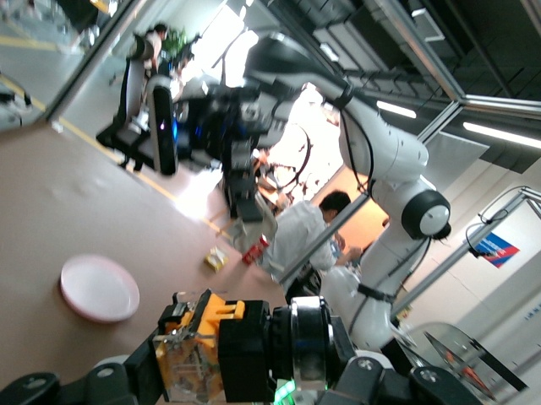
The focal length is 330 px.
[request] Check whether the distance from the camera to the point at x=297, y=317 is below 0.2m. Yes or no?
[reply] Yes
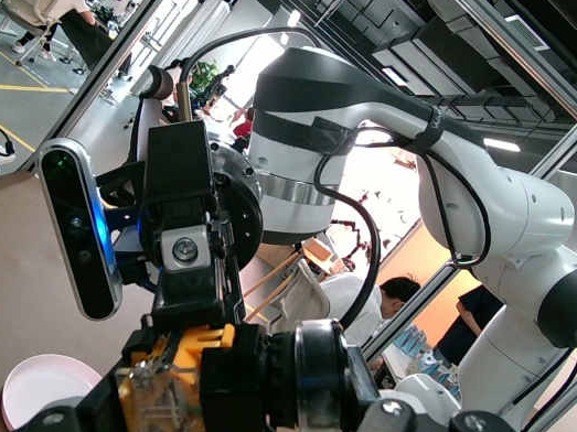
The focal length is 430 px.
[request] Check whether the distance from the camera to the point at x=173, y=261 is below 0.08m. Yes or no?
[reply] No
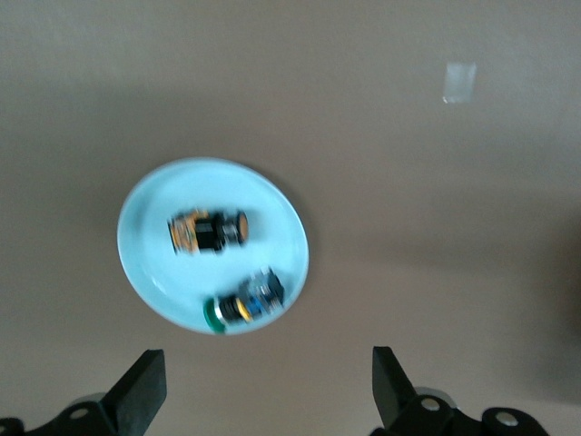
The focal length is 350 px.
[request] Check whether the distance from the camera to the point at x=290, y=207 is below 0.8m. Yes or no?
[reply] Yes
